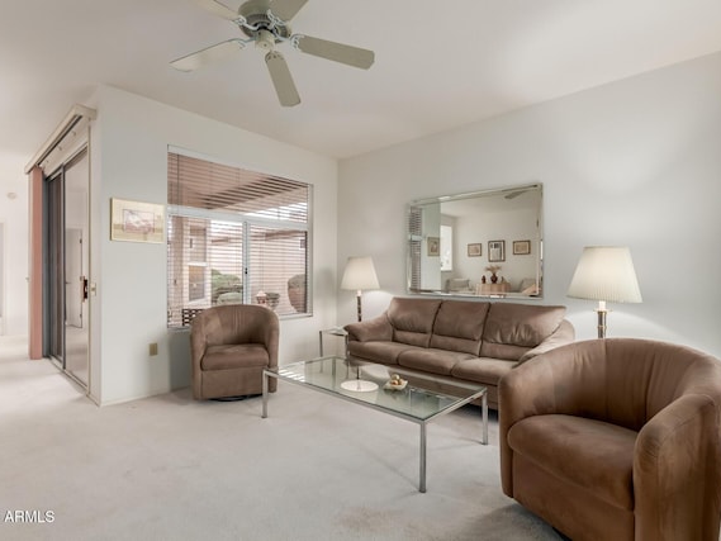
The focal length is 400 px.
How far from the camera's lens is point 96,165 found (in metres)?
3.42

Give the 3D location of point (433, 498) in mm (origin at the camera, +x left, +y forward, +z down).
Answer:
(-374, 2009, 1152)

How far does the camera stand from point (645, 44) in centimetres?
263

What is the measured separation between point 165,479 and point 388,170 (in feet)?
12.3

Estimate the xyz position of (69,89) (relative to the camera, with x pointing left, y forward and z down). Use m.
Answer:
(2.43, 3.39, -1.51)

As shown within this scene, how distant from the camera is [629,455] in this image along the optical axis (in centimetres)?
144

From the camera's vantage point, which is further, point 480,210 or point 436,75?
point 480,210

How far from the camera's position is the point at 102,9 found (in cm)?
235

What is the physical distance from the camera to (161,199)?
372 centimetres

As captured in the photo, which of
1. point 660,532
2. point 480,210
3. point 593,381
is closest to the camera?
point 660,532

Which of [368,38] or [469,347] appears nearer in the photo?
[368,38]

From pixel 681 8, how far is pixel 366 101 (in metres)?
2.23

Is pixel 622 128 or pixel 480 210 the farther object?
pixel 480 210

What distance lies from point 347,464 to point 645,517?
1519 mm

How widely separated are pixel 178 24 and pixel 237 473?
107 inches

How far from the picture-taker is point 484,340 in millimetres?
3563

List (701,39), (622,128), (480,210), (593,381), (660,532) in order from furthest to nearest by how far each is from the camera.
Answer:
(480,210) > (622,128) > (701,39) > (593,381) > (660,532)

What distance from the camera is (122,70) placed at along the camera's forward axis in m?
3.08

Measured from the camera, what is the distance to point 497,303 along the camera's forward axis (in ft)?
12.1

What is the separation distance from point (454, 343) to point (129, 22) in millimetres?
3403

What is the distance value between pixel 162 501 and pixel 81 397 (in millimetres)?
2212

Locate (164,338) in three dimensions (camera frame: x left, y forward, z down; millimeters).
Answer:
(1812, 3738, 631)

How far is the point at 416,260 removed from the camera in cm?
448
